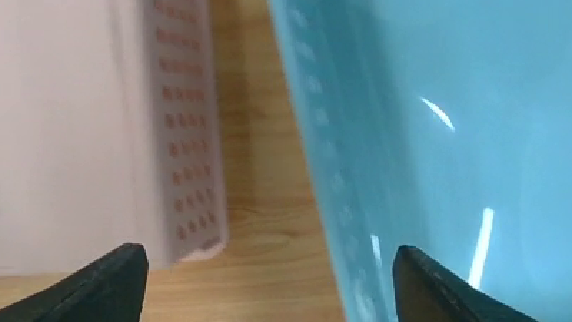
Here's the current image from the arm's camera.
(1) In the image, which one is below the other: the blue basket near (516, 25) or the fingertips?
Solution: The fingertips.
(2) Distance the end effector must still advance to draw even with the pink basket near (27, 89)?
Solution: 13.6 centimeters.
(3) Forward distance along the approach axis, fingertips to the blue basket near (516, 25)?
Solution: 18.9 centimeters.
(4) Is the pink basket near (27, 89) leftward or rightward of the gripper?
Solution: Left.
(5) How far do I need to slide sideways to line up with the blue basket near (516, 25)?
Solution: 13.3 centimeters to the right.
